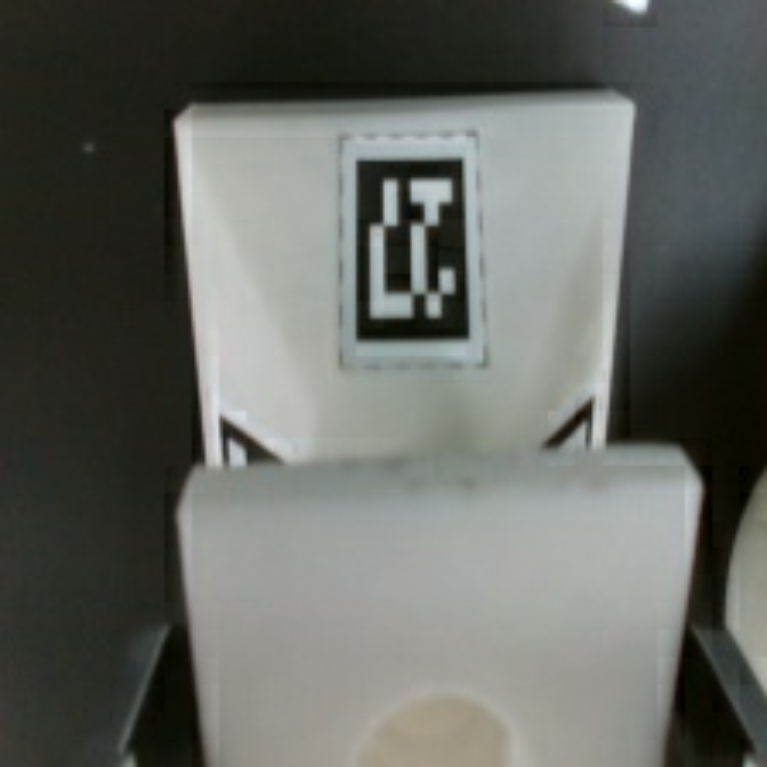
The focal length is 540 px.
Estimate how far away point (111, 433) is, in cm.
12.4
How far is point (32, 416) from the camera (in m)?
0.123
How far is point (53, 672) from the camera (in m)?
0.139
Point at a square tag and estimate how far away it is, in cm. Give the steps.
Position in the image: (412, 272)
Endpoints: (344, 249), (477, 249)
Size in the image = 477 - 344 = 133 px
Real size: about 2.4 cm
Distance = focal length * real size / size in the image = 540 * 2.4 / 133 = 9.7 cm
